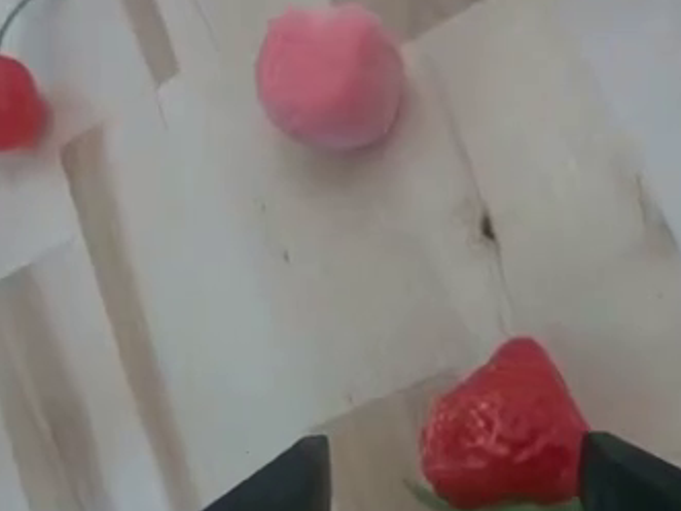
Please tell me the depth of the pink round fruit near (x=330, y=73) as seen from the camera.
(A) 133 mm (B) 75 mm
(A)

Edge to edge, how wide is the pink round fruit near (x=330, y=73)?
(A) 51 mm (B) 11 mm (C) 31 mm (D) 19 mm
(C)

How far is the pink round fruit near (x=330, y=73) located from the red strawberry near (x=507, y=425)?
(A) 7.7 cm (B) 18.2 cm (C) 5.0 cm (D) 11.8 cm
(A)

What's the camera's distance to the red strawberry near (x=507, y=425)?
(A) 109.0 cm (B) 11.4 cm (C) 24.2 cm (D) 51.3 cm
(B)

